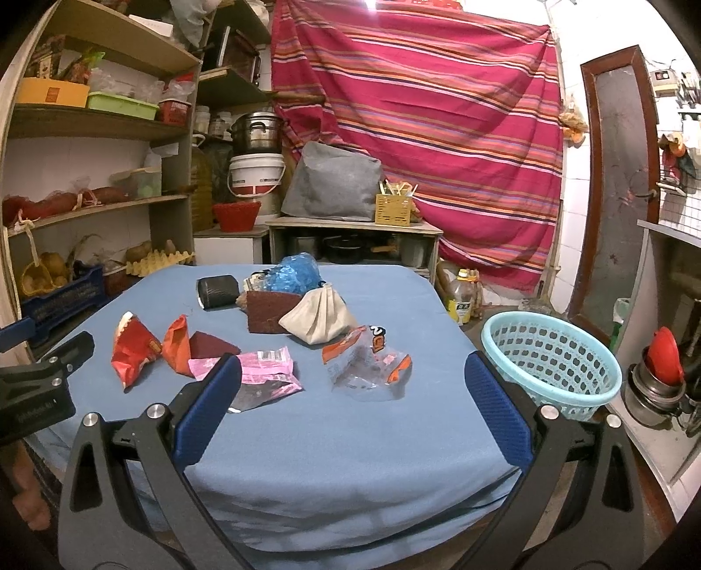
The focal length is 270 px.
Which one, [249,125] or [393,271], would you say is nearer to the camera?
[393,271]

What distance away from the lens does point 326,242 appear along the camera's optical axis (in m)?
1.258

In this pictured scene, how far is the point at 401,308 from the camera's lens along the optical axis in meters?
0.486

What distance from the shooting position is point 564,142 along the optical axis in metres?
1.252

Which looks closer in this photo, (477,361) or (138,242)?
(477,361)

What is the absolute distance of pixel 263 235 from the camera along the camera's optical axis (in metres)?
1.114

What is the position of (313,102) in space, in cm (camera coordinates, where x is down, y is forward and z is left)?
(-101.1, 130.2, 20.8)

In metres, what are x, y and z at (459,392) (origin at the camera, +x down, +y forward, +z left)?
(0.130, 0.275, -0.126)

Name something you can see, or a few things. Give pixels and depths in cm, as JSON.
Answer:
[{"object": "black cup", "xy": [217, 292], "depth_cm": 44.1}, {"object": "blue plastic bag", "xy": [295, 273], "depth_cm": 40.3}, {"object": "light blue basket", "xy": [551, 366], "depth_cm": 39.2}, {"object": "striped curtain", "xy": [416, 132], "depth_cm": 130.6}, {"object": "red crumpled wrapper", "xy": [131, 348], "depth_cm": 24.7}, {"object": "white cloth pouch", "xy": [317, 318], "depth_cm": 36.4}]

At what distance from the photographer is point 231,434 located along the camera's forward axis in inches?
8.12

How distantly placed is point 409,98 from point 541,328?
52.98 inches

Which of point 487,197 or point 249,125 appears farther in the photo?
point 487,197

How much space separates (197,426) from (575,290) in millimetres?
2067

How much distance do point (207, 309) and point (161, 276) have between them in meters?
0.288

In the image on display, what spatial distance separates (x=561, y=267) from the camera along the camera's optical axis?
1517 mm

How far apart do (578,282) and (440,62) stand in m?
1.647

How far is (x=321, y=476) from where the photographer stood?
0.176m

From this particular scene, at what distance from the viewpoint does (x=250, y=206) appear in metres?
1.094
